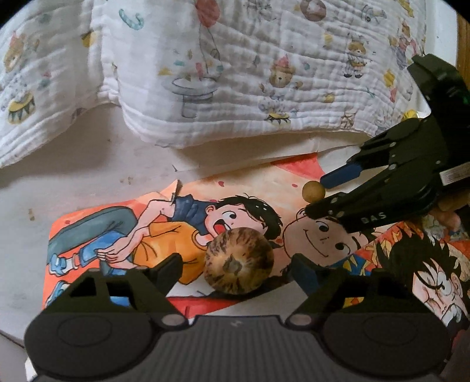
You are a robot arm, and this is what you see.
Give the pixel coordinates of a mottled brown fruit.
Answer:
239,260
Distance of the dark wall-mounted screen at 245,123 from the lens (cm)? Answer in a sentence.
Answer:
I don't see a dark wall-mounted screen.
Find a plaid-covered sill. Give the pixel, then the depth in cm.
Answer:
This photo doesn't show any plaid-covered sill.
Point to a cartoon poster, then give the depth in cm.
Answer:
118,223, 20.8 centimeters
